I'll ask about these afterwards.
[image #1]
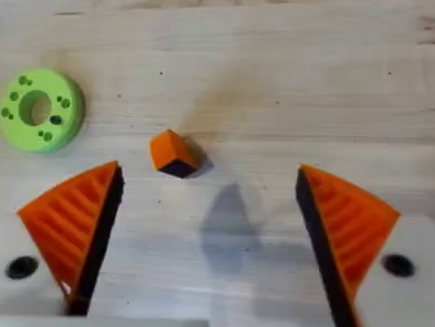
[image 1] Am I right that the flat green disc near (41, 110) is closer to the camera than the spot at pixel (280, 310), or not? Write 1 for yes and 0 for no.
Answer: 0
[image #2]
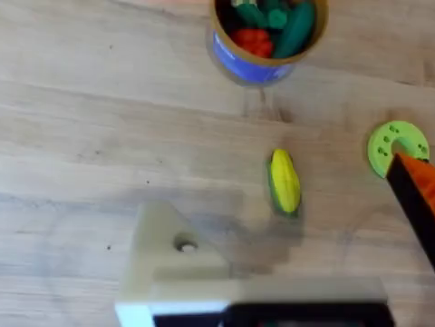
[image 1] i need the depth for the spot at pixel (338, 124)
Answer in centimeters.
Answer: 37.5 centimeters
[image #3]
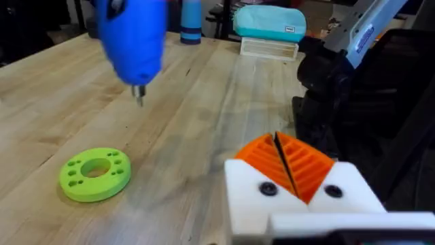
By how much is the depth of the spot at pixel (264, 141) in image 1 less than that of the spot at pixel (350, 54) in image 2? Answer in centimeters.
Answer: 13.0 centimeters
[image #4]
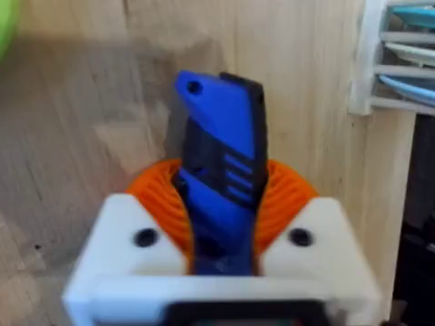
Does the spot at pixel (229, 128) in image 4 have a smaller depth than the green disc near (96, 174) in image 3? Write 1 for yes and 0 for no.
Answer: 1
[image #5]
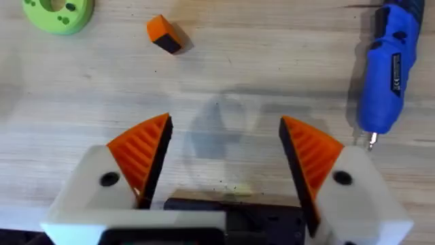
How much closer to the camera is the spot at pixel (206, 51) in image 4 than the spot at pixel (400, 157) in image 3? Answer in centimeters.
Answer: 4.5 centimeters
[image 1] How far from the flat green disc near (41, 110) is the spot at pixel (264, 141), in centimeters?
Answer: 23.9 centimeters
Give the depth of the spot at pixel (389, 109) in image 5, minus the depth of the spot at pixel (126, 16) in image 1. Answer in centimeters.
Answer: -13.1 centimeters
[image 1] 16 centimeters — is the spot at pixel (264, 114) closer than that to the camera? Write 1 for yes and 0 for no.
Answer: 0
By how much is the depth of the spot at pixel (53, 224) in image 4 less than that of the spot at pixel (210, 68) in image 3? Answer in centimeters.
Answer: 55.0 centimeters
